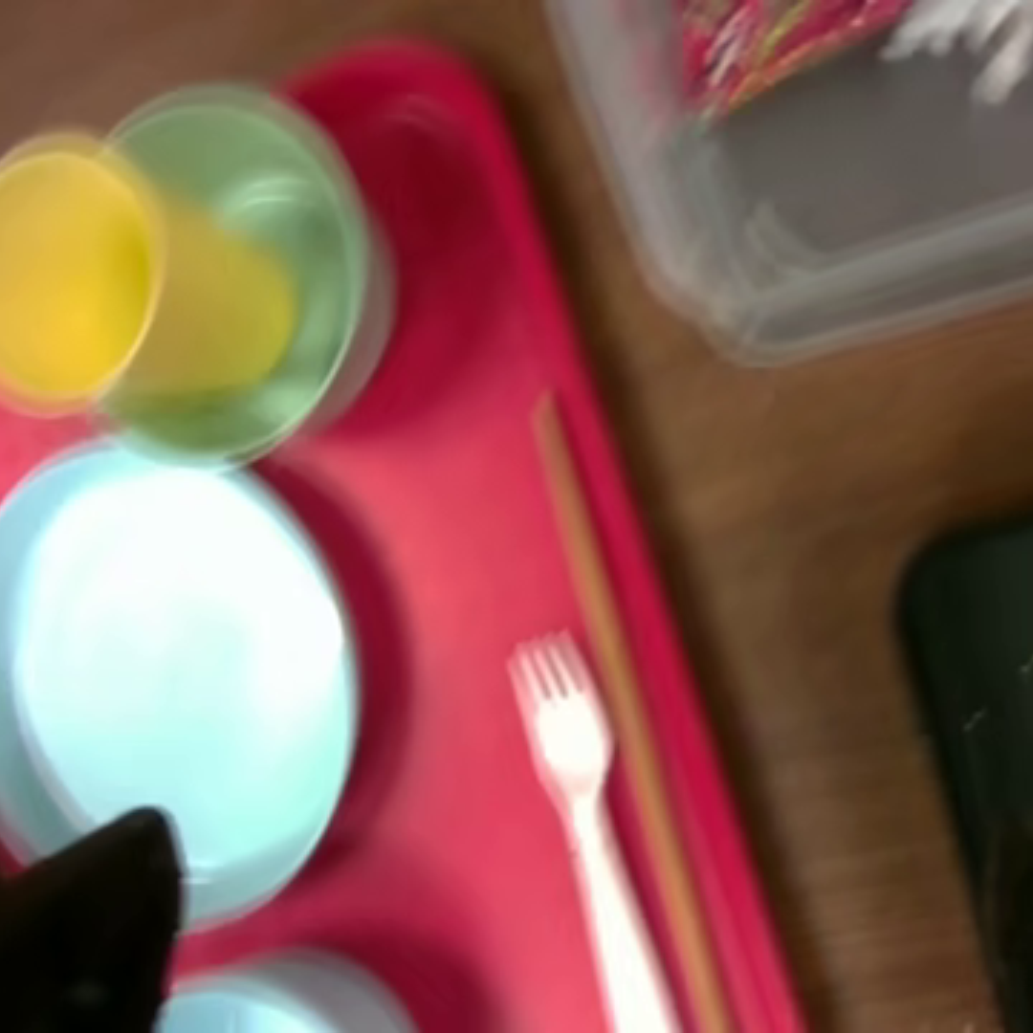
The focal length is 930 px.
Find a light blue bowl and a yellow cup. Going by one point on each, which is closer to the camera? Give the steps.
Light blue bowl: at (153, 678), depth ≈ 36.8 cm
Yellow cup: at (116, 299), depth ≈ 31.2 cm
Depths: 31.2 < 36.8
Closer to the camera: yellow cup
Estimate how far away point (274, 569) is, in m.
0.346
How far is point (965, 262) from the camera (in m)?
0.278
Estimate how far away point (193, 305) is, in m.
0.275
